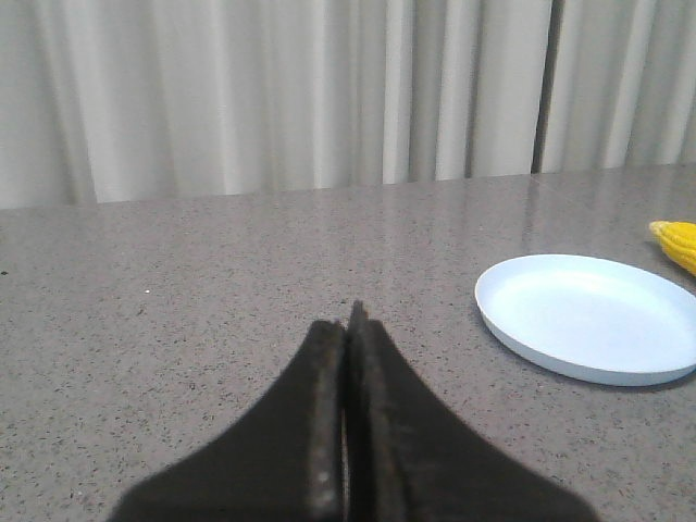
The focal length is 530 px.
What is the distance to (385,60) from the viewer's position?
2.508 ft

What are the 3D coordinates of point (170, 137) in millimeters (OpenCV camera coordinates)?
(-255, -142, 765)

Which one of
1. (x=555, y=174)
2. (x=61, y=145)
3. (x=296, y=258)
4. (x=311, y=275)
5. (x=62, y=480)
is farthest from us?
(x=555, y=174)

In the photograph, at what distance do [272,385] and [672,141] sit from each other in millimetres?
996

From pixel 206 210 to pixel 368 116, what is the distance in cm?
27.5

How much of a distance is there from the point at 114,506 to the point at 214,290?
0.240 metres

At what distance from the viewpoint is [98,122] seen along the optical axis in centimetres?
71.6

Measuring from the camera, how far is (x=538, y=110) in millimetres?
842

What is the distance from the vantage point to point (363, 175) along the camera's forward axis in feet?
2.750

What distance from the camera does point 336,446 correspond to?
0.073 meters

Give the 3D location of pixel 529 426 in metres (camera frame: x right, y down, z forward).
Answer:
(0.116, 0.122, 0.346)

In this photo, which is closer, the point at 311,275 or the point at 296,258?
the point at 311,275

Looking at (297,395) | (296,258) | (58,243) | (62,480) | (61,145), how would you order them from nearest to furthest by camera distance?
(297,395) → (62,480) → (296,258) → (58,243) → (61,145)

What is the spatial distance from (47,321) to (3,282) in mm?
112

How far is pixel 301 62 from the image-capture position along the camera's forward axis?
0.748 meters

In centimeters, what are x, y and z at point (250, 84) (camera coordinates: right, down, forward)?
(-13.7, -21.2, 74.4)

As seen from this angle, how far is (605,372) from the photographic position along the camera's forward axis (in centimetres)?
36.9

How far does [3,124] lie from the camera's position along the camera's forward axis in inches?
27.60

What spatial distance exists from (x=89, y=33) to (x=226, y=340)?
0.469 meters

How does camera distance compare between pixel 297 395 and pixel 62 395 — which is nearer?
pixel 297 395

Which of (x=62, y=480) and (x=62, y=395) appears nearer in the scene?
(x=62, y=480)

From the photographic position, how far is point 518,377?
0.390 metres

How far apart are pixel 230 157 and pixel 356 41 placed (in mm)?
243
